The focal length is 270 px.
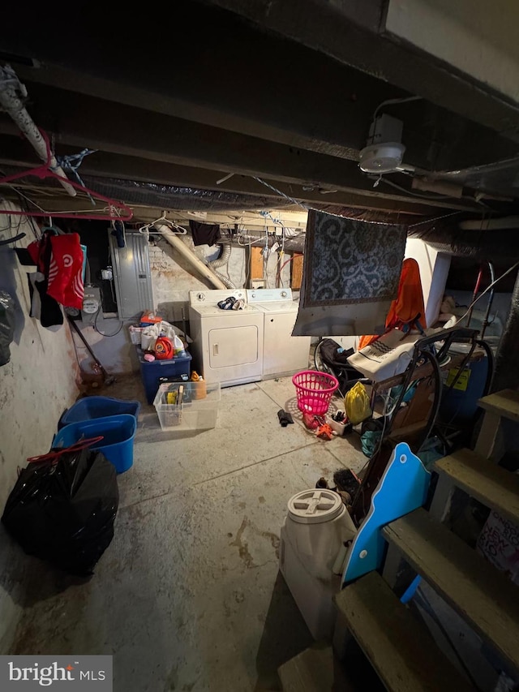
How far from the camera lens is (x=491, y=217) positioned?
1789mm

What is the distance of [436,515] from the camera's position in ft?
3.39

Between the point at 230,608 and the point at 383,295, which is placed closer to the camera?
the point at 230,608

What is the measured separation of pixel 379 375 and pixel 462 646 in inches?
59.9

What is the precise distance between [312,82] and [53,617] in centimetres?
236

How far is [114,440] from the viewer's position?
223cm

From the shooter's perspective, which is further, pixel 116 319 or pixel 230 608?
pixel 116 319

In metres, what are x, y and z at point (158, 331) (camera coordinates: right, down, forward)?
(-1.19, -0.17, 3.14)

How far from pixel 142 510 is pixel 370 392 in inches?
84.7

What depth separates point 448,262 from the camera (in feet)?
8.54

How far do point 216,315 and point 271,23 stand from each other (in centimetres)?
283

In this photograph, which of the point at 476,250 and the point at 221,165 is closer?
the point at 221,165

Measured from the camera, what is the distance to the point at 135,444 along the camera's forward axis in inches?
95.6

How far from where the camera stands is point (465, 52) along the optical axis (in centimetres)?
45

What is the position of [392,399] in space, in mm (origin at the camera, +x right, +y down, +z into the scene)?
(1159, 465, 2318)

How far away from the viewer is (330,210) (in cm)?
196

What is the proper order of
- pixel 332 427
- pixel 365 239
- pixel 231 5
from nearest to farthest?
pixel 231 5 → pixel 365 239 → pixel 332 427

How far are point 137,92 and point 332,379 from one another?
2673 millimetres

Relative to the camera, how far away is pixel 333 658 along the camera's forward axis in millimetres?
1020

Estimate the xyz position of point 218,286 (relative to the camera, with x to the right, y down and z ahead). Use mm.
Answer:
(-581, -840, 3787)

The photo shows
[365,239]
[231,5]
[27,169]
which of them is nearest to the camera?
[231,5]

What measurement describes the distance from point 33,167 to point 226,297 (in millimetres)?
2631

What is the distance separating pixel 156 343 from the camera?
301cm
